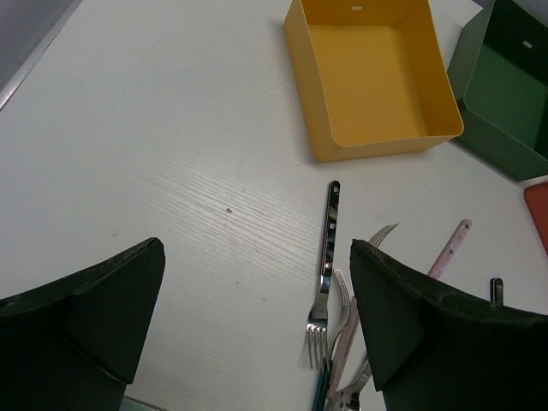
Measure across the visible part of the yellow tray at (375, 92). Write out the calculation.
Real size ≈ 19.2 cm
Edges: (299, 88), (441, 56)
Apparent size = √((441 − 299)² + (88 − 56)²) = 146 px
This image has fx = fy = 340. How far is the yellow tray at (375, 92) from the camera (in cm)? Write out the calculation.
Distance = focal length × real size ÷ apparent size = 340 × 19.2 ÷ 146 = 44.7 cm
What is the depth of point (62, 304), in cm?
7.8
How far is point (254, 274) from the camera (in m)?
0.369
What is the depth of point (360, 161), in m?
0.431
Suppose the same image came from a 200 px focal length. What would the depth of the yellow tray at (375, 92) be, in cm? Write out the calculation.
Distance = focal length × real size ÷ apparent size = 200 × 19.2 ÷ 146 = 26.3 cm
